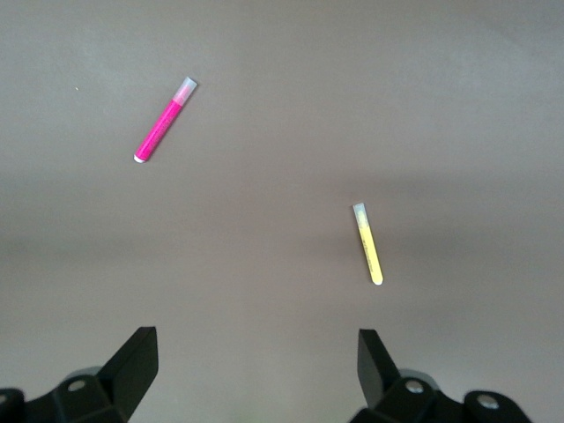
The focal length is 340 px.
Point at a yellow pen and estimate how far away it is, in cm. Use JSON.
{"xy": [367, 238], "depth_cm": 50.4}
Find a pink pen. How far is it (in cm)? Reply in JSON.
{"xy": [173, 109], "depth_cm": 44.3}
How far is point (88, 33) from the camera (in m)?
0.426
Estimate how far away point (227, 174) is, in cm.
47.7
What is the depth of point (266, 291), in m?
0.526
